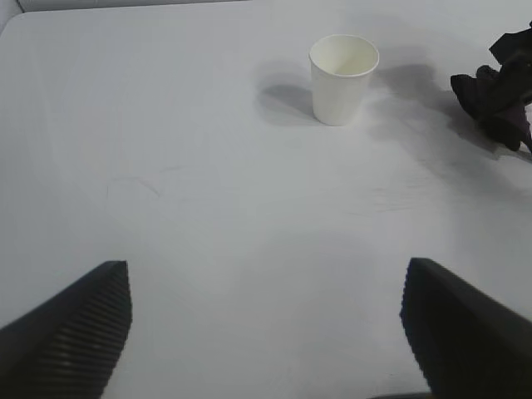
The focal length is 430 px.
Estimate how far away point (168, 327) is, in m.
0.371
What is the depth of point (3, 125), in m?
0.514
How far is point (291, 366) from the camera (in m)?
0.351
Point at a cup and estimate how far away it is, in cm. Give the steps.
Location: (344, 60)
Edge pixels: (344, 35), (344, 124)
Span in the image = 124 - 35 = 89 px
Real span ≈ 9.7 cm
Depth = focal length × real span / span in the image = 430 × 9.7 / 89 = 46.9 cm
